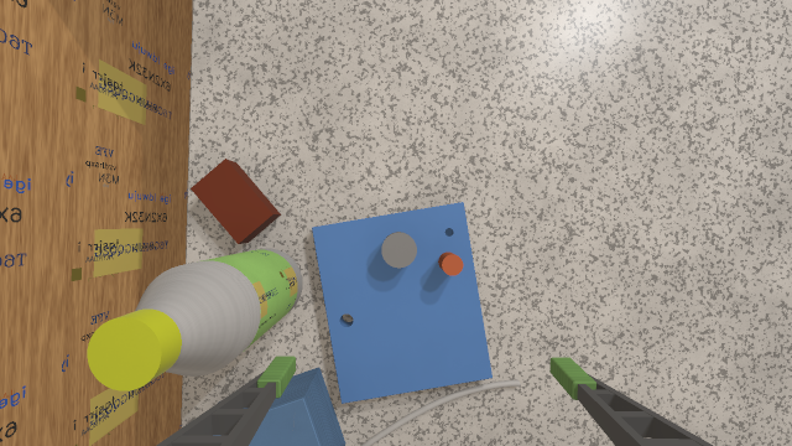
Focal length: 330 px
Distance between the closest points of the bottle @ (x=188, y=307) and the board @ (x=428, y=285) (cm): 1.9
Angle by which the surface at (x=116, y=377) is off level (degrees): 0
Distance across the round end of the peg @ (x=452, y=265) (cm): 1.6
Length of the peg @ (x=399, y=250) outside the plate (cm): 1.7
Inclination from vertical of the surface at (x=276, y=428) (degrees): 90
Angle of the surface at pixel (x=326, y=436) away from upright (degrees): 0
